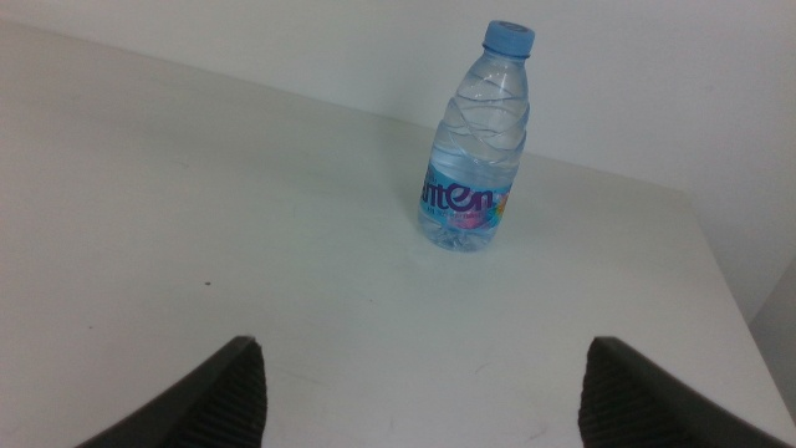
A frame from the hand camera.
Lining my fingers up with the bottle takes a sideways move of 4.7 cm right.
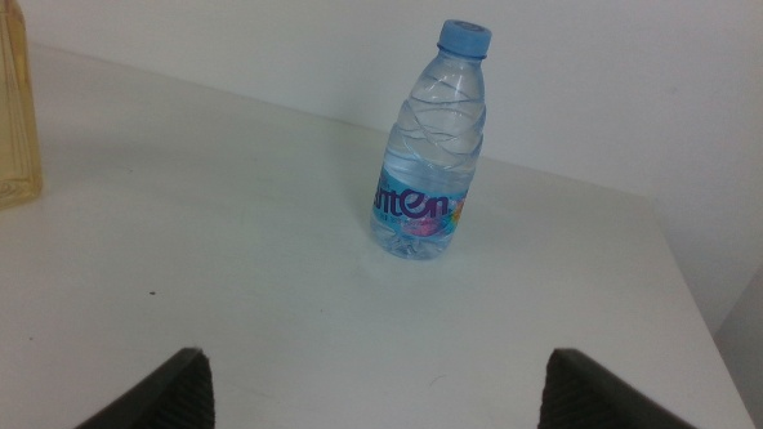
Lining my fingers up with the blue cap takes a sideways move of 6.1 cm right.
